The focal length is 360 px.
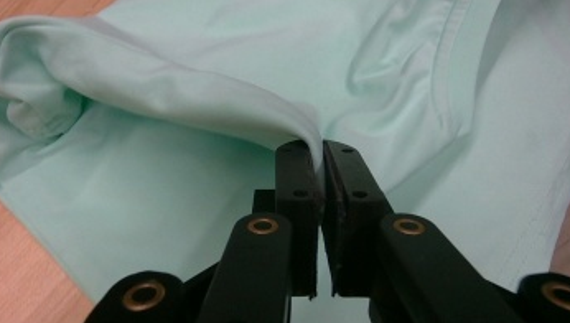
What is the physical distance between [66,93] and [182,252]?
0.08 metres

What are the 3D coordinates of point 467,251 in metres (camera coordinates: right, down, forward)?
(0.075, 0.037, 0.146)

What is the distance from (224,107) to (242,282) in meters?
0.06

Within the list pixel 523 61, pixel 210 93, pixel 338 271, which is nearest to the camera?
pixel 338 271

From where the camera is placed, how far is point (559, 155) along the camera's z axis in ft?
0.56

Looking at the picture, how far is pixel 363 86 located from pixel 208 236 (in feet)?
0.32

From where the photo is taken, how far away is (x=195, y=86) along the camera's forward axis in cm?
11.7

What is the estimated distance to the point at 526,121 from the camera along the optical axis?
0.17m

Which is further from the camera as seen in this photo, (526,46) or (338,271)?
(526,46)

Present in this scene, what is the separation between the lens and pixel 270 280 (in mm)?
60

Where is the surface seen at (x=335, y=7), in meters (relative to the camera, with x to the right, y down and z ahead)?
(0.026, -0.080, 0.187)

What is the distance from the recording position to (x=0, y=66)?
0.377 ft

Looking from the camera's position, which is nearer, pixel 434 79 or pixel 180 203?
pixel 180 203

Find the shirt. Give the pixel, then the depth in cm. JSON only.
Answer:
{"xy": [183, 88], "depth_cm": 11.6}

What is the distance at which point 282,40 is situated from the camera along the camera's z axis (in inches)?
6.96

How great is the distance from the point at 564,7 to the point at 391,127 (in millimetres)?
132

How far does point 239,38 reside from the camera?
17.4cm

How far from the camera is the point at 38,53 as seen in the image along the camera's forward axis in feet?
0.40
